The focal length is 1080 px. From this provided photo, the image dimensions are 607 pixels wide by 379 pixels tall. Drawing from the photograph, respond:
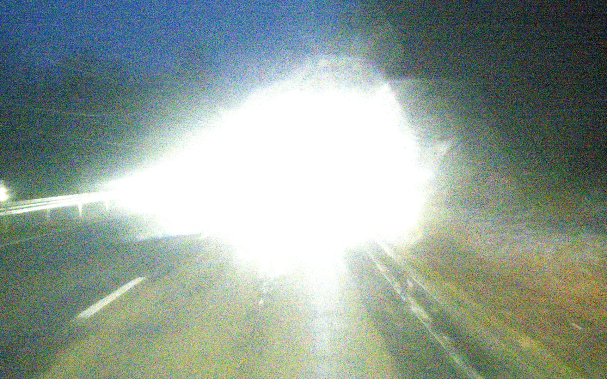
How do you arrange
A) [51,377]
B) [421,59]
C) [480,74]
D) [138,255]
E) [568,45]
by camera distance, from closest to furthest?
1. [51,377]
2. [138,255]
3. [568,45]
4. [480,74]
5. [421,59]

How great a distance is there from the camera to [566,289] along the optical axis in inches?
463

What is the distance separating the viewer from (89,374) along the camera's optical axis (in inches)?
328

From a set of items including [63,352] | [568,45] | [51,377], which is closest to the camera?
[51,377]

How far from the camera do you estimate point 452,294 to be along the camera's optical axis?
12662 mm

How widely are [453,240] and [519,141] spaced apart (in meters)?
13.1

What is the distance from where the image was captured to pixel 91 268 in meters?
16.2

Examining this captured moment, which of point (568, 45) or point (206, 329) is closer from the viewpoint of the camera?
point (206, 329)

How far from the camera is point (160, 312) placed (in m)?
11.8

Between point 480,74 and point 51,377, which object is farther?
point 480,74

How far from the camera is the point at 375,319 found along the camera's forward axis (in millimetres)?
11148

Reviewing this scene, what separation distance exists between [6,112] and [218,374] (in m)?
71.2

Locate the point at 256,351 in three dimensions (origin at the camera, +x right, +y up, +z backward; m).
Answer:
(-0.38, -1.42, -9.30)

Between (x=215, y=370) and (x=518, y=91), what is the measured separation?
2872cm

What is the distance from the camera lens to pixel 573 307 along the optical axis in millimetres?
10834

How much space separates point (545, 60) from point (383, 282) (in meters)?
15.9

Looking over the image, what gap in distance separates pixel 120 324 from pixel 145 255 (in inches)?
315

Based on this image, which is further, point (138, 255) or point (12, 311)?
point (138, 255)

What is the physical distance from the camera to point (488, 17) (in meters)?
36.3

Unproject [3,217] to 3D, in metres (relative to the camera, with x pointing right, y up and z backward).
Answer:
(-6.74, -0.72, -24.47)

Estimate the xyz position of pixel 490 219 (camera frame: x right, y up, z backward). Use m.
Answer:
(4.23, -0.76, -24.33)

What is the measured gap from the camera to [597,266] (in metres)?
12.1

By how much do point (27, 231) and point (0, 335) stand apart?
15631 millimetres
